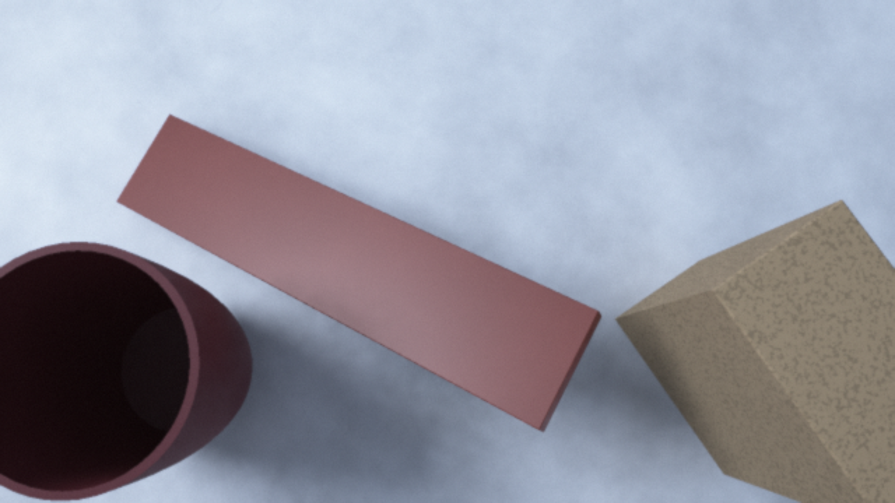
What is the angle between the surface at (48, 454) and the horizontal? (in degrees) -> 88
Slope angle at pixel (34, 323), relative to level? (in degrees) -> 88
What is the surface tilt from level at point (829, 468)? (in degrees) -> 90
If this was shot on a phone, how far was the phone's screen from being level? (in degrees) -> 9
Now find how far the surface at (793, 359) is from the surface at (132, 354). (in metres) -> 0.320
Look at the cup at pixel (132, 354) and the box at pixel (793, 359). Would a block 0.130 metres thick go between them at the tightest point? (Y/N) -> Y.
